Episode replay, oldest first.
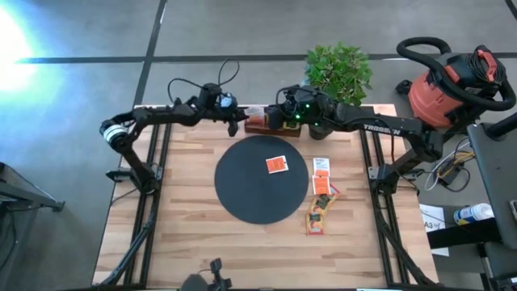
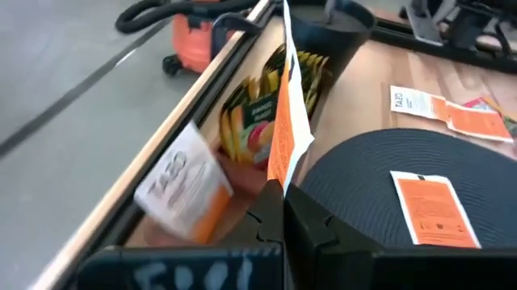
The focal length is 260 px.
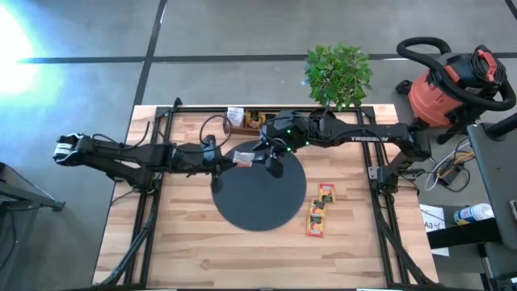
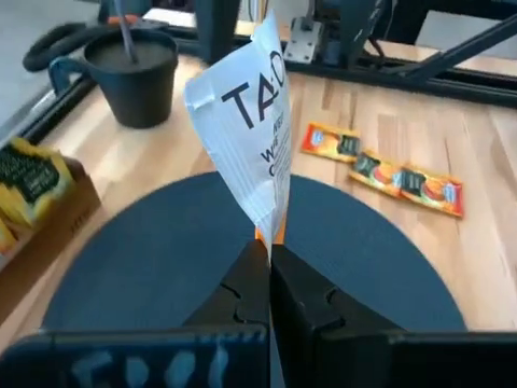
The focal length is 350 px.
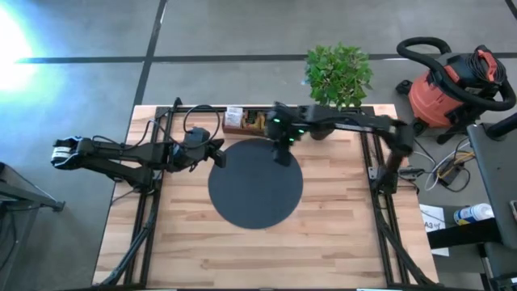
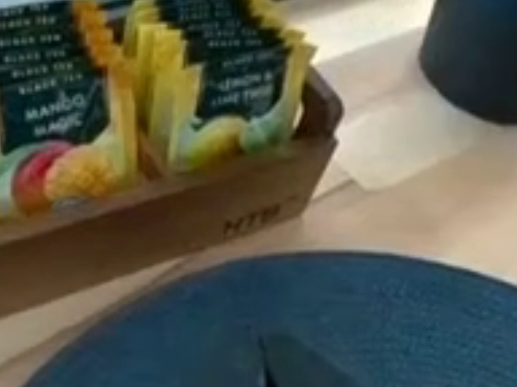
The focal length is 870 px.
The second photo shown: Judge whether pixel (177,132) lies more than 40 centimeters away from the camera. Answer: no
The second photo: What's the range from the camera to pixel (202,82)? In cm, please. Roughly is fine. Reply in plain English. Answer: The camera is 33 centimeters from pixel (202,82).
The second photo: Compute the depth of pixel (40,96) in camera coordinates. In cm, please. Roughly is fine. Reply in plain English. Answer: 144 centimeters.
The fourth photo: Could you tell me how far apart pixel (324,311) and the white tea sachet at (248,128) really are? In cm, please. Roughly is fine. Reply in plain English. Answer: About 5 centimeters, straight-line.
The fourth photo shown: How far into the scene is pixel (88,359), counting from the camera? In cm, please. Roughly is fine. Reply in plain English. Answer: Its depth is about 3 centimeters.
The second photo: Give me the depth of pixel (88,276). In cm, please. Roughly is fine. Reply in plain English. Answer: Maybe 4 centimeters.
